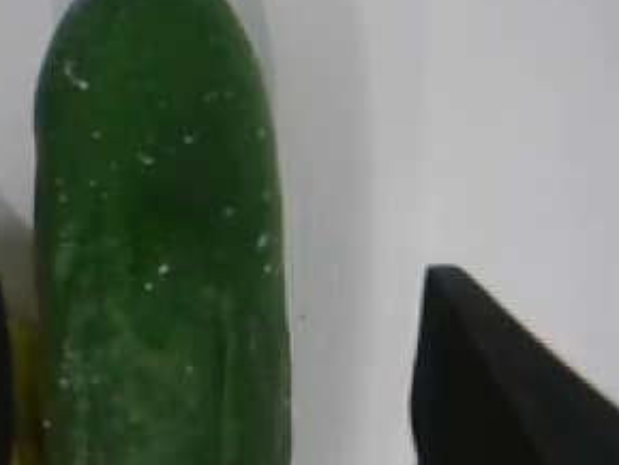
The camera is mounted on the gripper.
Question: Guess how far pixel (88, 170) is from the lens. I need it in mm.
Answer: 159

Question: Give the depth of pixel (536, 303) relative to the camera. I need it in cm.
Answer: 19.4

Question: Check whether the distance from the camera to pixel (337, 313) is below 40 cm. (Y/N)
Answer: Y

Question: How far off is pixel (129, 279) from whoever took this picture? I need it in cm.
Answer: 15.9

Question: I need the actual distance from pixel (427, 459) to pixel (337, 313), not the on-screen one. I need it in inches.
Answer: 3.3

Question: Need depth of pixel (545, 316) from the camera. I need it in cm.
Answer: 19.4

